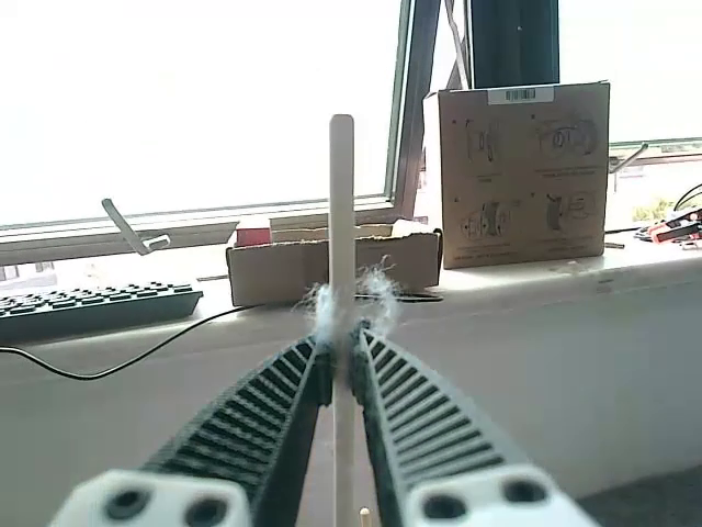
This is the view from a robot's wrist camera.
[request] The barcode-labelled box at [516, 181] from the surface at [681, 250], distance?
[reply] It's about 20.9cm.
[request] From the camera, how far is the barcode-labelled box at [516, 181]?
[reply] It's about 53.0cm away.
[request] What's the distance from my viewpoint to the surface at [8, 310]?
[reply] About 37.8cm from the camera.
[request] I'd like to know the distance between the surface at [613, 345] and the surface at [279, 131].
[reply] It's about 53.8cm.
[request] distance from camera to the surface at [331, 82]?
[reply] 74.8cm, roughly.
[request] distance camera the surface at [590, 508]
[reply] About 55.2cm from the camera.
